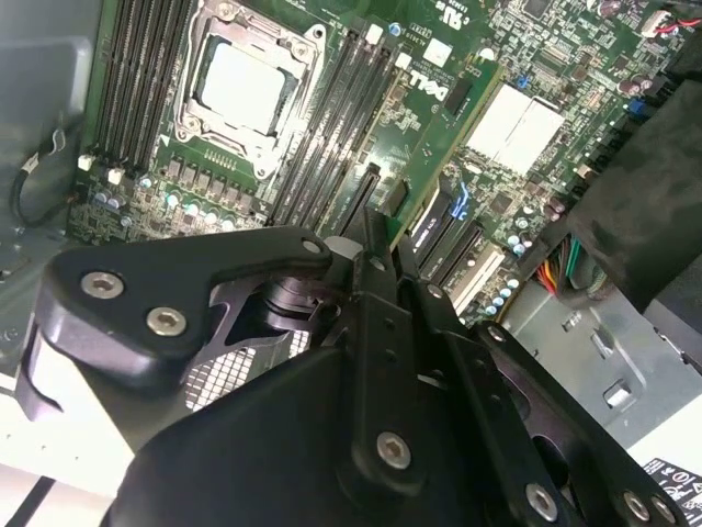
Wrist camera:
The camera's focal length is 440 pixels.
What distance separates the spot at 638,490 from the camera? A rough figure will do.
Answer:
8 centimetres.
Find the depth of the spot at 425,305. A rough figure will do.
Answer:
12 centimetres.
camera distance: the spot at 79,426 less than the spot at 648,343?
Answer:
Yep.
How far into the scene is the spot at 121,253, counting from the camera? A rough figure will do.
Answer:
8 centimetres.
Does the spot at 317,356 appear closer to the camera than the spot at 658,356 in this picture?
Answer:
Yep.
If I drew a straight line from the spot at 121,253 to the spot at 638,490, how long would it be? A rough figure will do.
Answer:
11 centimetres.
